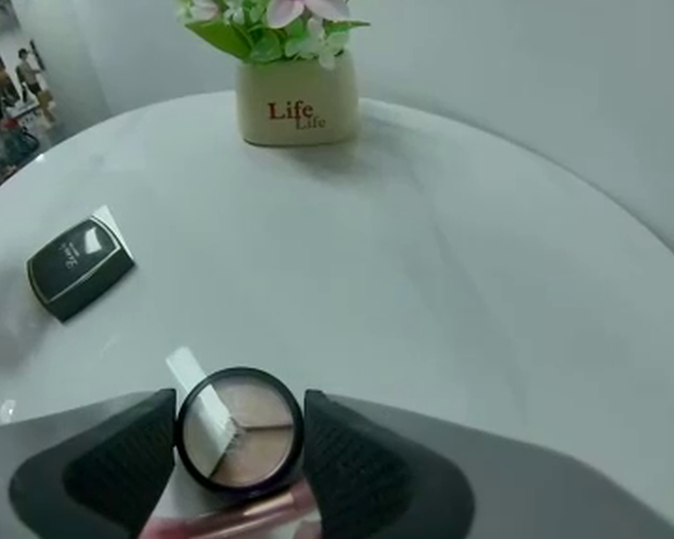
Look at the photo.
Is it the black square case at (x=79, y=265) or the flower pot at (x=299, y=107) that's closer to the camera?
black square case
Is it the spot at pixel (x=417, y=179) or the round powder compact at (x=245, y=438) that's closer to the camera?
round powder compact at (x=245, y=438)
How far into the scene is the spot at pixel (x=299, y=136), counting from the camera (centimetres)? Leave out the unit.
24.6
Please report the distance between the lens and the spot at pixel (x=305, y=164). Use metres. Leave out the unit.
0.238
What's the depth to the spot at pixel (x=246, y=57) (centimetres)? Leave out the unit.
19.0
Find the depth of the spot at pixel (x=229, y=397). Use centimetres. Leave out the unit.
9.7
